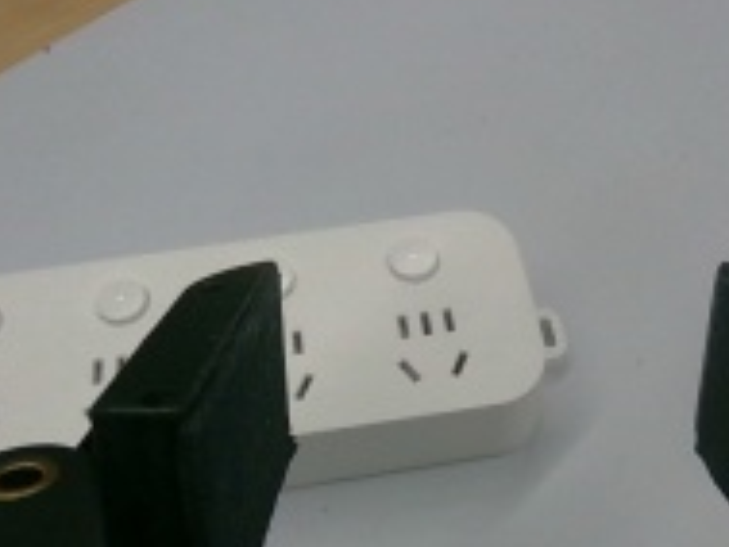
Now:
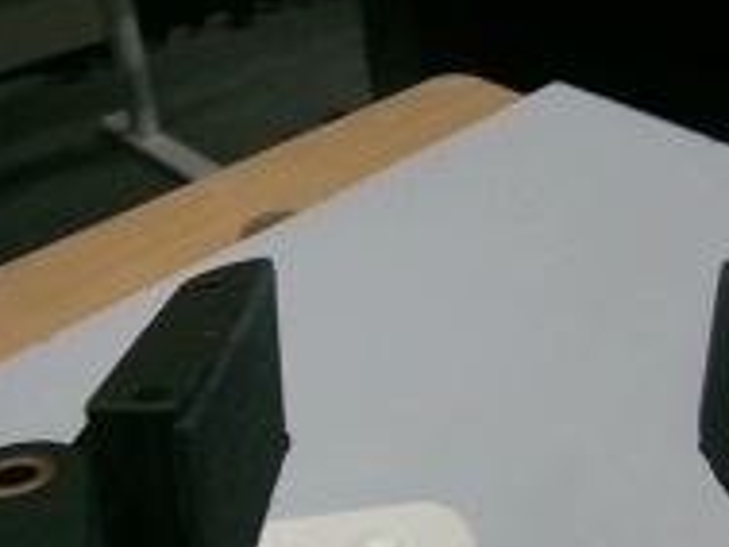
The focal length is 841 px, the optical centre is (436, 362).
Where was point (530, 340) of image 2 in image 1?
[585, 39]
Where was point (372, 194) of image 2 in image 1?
out of view
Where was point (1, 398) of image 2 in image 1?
[7, 113]
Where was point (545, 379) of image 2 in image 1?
[601, 82]
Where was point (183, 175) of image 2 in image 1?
out of view
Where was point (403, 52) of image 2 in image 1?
out of view
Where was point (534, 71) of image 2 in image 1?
out of view
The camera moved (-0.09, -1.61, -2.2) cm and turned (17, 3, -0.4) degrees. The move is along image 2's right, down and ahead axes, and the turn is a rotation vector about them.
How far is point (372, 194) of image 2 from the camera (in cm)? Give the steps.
Match in image 1: out of view, so can't triangulate
Estimated depth ≈ 48.9 cm
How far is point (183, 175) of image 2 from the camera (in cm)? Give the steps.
Match in image 1: out of view, so can't triangulate
Estimated depth ≈ 184.0 cm
